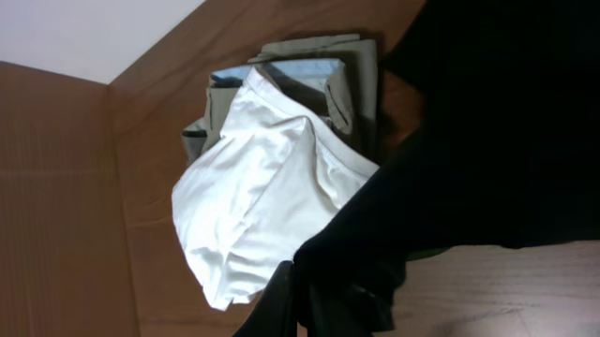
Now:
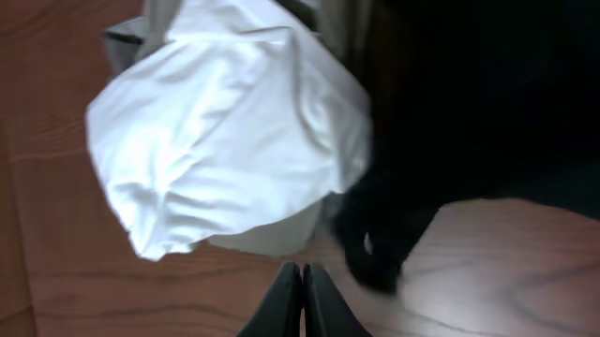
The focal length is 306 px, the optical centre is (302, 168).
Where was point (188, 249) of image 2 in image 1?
[248, 300]
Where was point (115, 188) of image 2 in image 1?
[191, 252]
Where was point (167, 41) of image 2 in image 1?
[221, 136]
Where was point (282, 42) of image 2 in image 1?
[302, 128]
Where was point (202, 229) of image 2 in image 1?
[255, 283]
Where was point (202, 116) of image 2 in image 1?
[249, 192]
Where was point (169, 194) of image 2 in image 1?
[230, 254]
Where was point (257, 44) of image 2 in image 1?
[283, 132]
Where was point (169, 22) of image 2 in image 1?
[222, 123]
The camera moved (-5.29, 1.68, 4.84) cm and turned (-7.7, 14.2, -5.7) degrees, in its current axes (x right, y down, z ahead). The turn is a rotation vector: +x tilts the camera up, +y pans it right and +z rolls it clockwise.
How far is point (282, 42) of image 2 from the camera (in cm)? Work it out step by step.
In image 1: (302, 128)
Lens distortion: small
Without the rotation = (302, 128) rotated by (7.7, -14.2, 5.7) degrees = (230, 79)
Parallax in x = 230 - 282 = -52 px
Pixels from centre = 230 - 302 = -72 px
Depth = (focal length × move right - pixels from centre × move ahead) / parallax = (306 × (-5.29) - (-72) × 4.84) / (-52) = (-1618.74 - (-348.48)) / (-52) = -1270.26 / (-52) = 24.4 cm
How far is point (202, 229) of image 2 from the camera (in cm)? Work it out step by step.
In image 1: (255, 283)
Lens distortion: small
Without the rotation = (255, 283) rotated by (7.7, -14.2, 5.7) degrees = (166, 236)
Parallax in x = 166 - 202 = -36 px
Pixels from centre = 166 - 302 = -136 px
Depth = (focal length × move right - pixels from centre × move ahead) / parallax = (306 × (-5.29) - (-136) × 4.84) / (-36) = (-1618.74 - (-658.24)) / (-36) = -960.5 / (-36) = 26.7 cm
